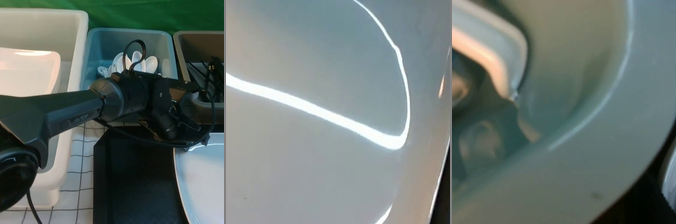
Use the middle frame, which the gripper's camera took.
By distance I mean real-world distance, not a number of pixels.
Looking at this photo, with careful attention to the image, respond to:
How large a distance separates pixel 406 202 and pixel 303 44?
0.129 meters

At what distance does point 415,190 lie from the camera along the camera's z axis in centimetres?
37.3

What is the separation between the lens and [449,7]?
1.329ft

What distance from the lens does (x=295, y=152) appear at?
35.8 cm

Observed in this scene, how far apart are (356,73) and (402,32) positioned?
4.7 centimetres

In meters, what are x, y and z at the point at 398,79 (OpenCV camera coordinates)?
(0.043, -0.023, 0.388)

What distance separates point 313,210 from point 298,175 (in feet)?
0.082

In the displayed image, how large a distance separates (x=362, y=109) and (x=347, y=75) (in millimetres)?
27

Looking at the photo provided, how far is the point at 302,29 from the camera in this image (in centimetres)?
37.7

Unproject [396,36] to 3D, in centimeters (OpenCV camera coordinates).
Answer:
(4.2, -5.5, 39.4)

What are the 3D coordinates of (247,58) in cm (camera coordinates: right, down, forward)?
(-6.2, -3.6, 36.2)

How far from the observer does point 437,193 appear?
375 mm

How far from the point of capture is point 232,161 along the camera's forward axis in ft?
1.134

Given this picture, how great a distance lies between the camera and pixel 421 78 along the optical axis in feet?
1.287

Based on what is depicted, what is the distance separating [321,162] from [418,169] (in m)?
0.068

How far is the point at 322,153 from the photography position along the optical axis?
1.192ft

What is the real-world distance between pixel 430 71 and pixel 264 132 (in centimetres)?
12.8

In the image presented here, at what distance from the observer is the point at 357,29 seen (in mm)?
387
